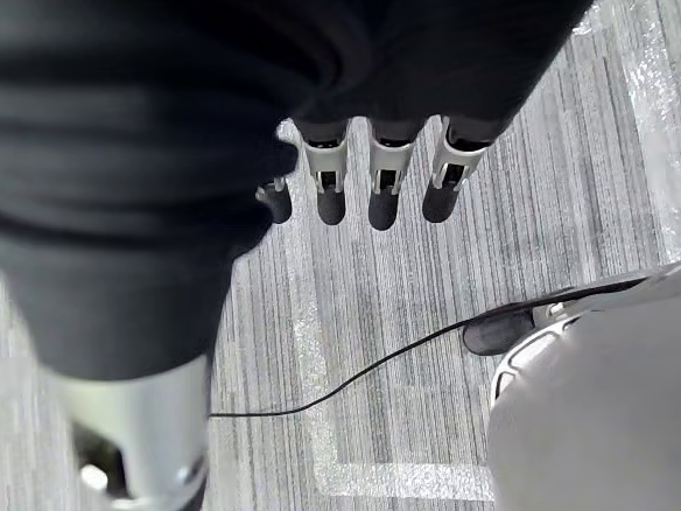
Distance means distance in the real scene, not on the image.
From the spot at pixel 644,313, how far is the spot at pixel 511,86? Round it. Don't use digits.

Twelve centimetres

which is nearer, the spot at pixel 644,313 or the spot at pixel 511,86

The spot at pixel 511,86

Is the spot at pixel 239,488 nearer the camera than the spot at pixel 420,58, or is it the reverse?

The spot at pixel 420,58

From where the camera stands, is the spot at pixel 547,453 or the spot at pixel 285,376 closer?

The spot at pixel 547,453

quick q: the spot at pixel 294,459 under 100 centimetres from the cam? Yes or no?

Yes

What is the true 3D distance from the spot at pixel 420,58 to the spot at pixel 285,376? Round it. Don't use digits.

Sixty-one centimetres

